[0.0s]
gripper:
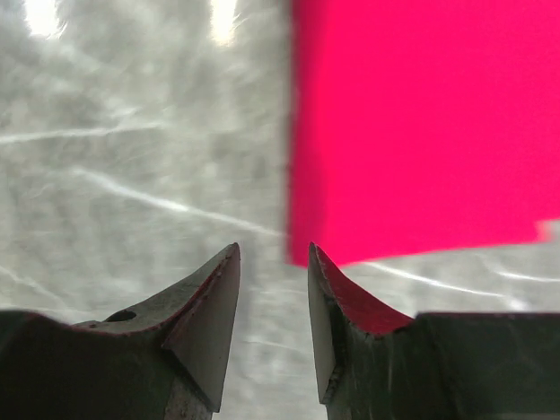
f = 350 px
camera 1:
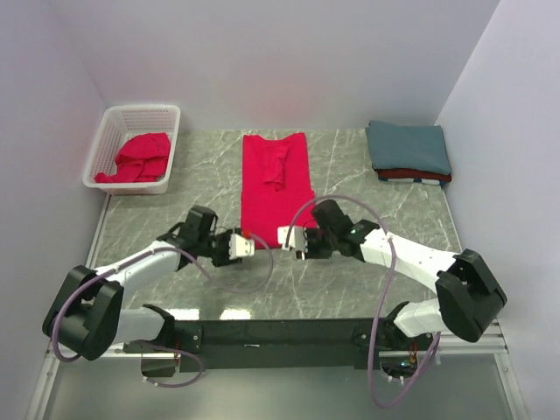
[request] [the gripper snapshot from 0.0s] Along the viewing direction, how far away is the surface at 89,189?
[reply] approximately 17.3 centimetres
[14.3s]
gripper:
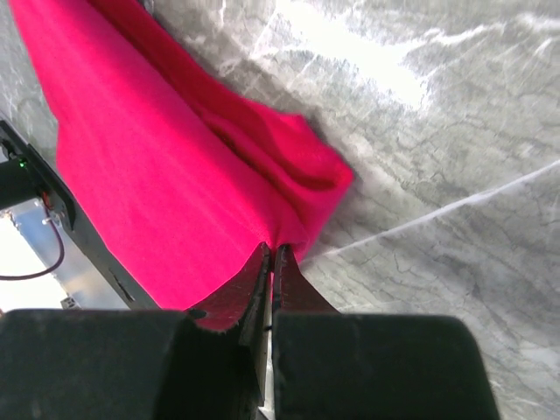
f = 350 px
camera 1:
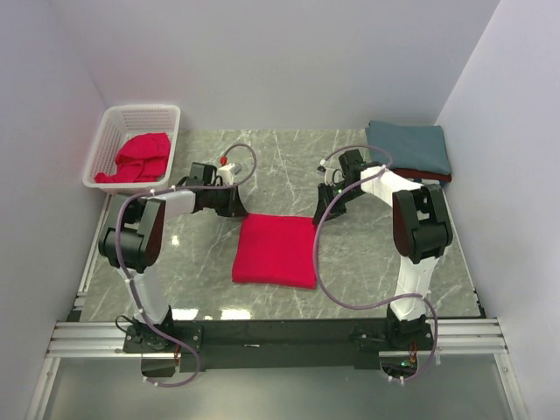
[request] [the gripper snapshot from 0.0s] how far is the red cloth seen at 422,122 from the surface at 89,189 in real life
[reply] approximately 19.1 centimetres
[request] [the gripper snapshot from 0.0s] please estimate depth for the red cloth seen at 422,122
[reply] approximately 21.5 centimetres
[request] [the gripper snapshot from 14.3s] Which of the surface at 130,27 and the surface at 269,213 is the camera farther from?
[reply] the surface at 130,27
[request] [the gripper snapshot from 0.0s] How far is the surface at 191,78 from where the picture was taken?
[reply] approximately 17.2 centimetres
